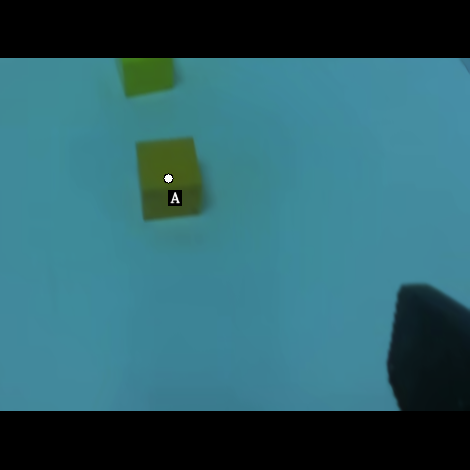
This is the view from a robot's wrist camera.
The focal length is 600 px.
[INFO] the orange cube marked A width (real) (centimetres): 4
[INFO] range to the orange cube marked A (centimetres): 39
